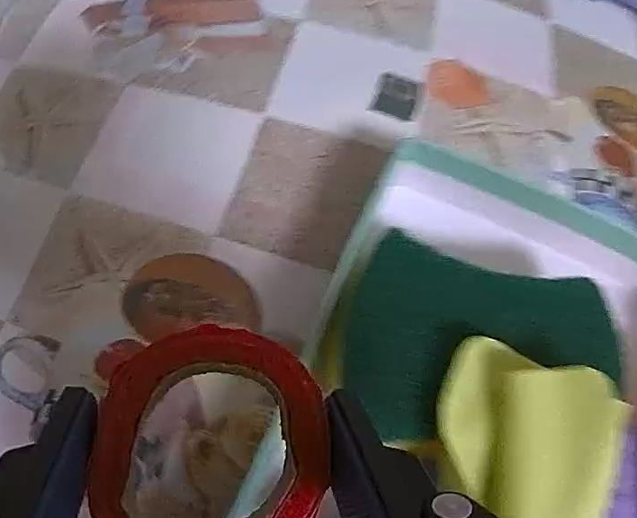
The point at (504, 102) sits 0.253 meters from the camera.
The z-distance from the camera to the point at (32, 120) is 0.227 meters.
The real-world distance between the point at (13, 481) and the point at (504, 102) is approximately 0.253 meters.
From where the picture was taken, the point at (451, 88) is about 0.253 meters away.
The point at (542, 150) is at a depth of 0.245 meters.
The camera is separated from the point at (172, 149) by 0.227 meters.
